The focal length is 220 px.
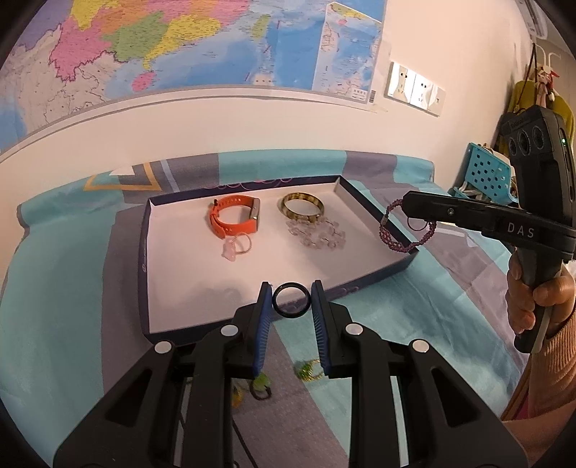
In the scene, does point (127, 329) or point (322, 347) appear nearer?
point (322, 347)

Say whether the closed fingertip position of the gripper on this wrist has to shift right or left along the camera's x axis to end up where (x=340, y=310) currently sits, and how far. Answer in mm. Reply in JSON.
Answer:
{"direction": "right", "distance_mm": 22}

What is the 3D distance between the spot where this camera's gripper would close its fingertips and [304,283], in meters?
0.09

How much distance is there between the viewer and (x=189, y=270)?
207 millimetres

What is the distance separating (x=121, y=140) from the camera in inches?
9.67

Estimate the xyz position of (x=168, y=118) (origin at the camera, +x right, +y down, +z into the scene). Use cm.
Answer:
(-18.3, -17.1, 26.4)

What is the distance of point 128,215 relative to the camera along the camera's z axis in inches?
9.78

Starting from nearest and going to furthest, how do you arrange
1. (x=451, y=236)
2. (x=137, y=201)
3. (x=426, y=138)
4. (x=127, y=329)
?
(x=127, y=329)
(x=137, y=201)
(x=451, y=236)
(x=426, y=138)

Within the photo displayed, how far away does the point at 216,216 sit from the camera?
0.823 ft

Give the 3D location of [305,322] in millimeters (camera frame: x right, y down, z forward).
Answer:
(13, 82, 188)

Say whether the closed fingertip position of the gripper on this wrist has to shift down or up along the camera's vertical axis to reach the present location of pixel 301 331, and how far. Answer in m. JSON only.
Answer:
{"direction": "down", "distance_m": 0.053}

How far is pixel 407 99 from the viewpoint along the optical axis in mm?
401

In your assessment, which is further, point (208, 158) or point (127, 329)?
point (208, 158)

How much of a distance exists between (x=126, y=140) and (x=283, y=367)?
0.36 meters

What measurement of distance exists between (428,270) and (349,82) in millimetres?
353

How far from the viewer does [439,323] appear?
0.20 m

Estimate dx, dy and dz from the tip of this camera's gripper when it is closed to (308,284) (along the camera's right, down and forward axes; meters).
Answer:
(0.019, 0.018, 0.088)

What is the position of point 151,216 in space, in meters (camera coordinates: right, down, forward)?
(-0.176, -0.019, 0.242)

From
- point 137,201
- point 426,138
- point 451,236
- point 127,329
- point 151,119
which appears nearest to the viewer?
point 127,329

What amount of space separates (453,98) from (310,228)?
646mm

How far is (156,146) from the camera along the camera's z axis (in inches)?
11.07

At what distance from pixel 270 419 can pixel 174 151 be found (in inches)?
14.31

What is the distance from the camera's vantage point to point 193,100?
0.27m

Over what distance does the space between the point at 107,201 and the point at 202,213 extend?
18.3 centimetres

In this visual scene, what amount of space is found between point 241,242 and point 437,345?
25.0 cm

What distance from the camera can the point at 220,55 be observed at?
23.4 cm

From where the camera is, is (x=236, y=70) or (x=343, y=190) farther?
(x=343, y=190)
